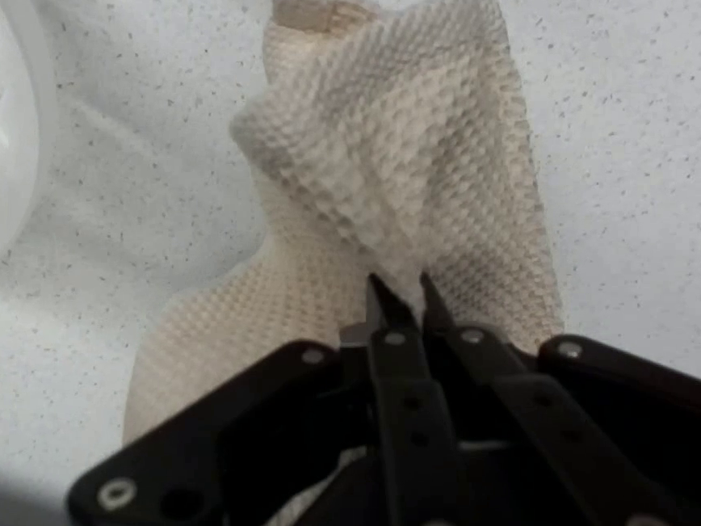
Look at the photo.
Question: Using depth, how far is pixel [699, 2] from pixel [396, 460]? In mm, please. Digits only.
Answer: 322

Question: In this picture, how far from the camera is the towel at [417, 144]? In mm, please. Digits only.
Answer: 159

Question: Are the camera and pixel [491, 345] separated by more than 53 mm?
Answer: yep

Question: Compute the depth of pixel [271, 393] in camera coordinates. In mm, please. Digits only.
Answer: 106

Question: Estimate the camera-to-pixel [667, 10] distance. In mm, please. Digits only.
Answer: 309

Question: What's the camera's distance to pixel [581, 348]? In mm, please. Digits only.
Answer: 127

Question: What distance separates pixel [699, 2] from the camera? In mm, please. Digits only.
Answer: 309

